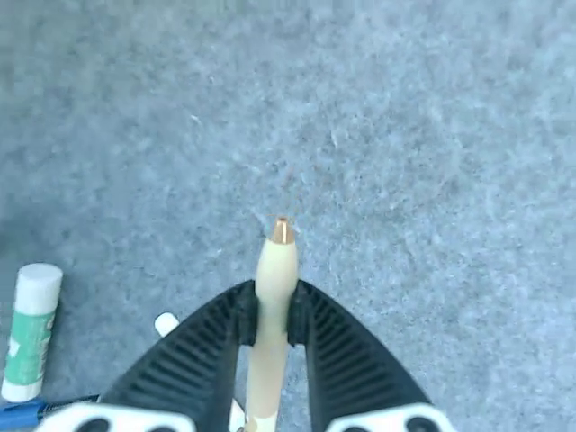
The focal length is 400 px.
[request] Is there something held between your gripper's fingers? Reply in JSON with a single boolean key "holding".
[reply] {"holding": true}
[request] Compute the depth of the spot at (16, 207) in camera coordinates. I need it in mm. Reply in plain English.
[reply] The distance between the lens and the spot at (16, 207) is 233 mm.
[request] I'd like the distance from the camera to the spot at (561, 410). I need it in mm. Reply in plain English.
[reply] Measured from the camera, the spot at (561, 410) is 218 mm away.
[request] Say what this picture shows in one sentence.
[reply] Your black gripper holds a cream pen-like object over a mottled grey surface, with a few stationery-like items at the lower left.
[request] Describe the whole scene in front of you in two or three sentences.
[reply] A black gripper with two ridged fingers is holding a cream-coloured, pen-like object with a copper-coloured tip above a mottled grey surface. At the lower left there is a green and white tube that looks like a glue stick, with part of a blue item beside it. A white stick-like object is partly hidden behind the gripper, and the rest of the surface is empty.
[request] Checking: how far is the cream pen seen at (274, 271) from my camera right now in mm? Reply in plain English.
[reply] The cream pen seen at (274, 271) is at a depth of 119 mm.
